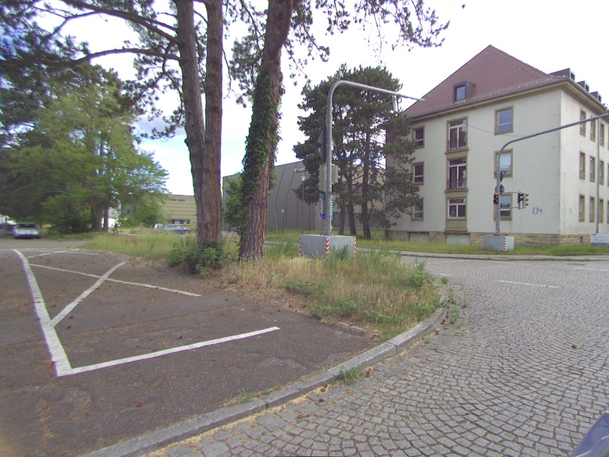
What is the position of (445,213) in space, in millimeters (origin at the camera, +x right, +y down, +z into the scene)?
(13250, -1316, 35068)

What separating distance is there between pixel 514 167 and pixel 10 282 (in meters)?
32.6

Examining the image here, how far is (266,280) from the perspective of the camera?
8.15m

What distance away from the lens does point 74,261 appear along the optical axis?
11.9 meters

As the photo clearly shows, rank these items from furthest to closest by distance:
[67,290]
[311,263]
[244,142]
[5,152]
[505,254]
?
[5,152] → [505,254] → [311,263] → [244,142] → [67,290]

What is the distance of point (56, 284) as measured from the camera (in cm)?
809

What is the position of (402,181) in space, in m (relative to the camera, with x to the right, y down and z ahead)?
(8.53, -3.91, 32.67)

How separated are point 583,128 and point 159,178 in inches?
1521

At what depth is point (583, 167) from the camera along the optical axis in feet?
103

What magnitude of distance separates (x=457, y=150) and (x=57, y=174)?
3554 centimetres

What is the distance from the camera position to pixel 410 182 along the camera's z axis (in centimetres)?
3802

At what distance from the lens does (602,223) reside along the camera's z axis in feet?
112

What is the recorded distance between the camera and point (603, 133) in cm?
3496

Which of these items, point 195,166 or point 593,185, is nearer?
point 195,166

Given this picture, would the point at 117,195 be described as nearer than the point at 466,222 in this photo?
No

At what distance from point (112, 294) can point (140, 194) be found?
31.5m

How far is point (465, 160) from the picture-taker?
37276 mm

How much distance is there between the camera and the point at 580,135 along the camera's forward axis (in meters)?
30.1

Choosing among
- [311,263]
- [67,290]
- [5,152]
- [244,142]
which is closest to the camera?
[67,290]

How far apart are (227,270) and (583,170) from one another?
110ft

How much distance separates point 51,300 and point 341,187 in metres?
28.0

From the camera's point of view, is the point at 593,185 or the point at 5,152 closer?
the point at 593,185

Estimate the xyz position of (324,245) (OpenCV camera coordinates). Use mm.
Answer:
(659, 521, 12311)
